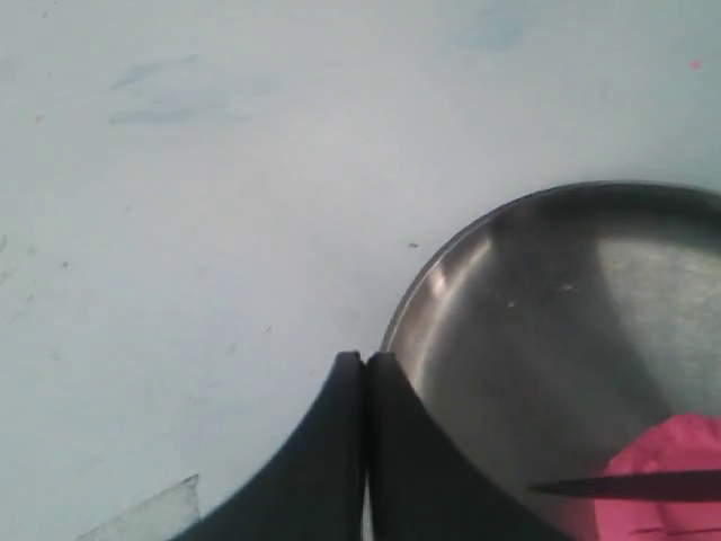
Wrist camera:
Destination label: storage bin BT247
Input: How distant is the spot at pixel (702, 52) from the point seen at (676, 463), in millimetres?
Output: The distance is about 300 millimetres.
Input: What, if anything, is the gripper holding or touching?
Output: The dark gripper jaws at the bottom of the photo do not appear to be holding anything.
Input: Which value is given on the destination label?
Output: The value given on the destination label is BT247.
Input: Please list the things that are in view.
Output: In view are a round metal dish, a bright pink item, a dark pointed object, a pale worn surface and the dark jaws of the gripper.
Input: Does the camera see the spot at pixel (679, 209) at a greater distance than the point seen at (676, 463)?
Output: yes
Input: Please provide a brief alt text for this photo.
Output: A view from a gripper's camera shows part of a round metal dish on a pale, marked surface.
